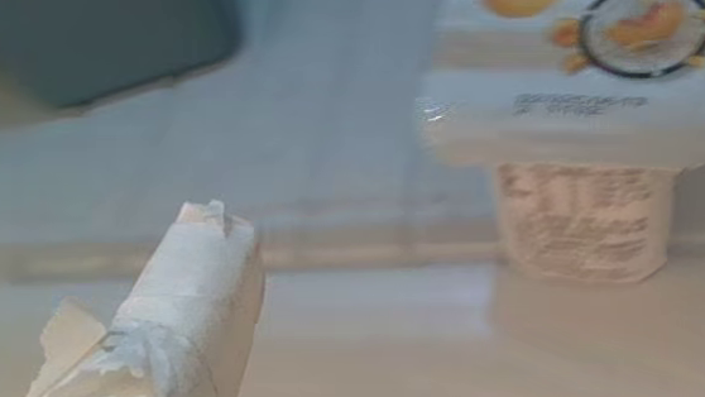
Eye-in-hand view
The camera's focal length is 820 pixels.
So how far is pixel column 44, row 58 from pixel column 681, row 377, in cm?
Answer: 22.2
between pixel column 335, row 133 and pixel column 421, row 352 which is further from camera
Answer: pixel column 335, row 133
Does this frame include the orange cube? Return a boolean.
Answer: false
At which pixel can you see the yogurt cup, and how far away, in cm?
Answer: column 579, row 109, 17.4 cm
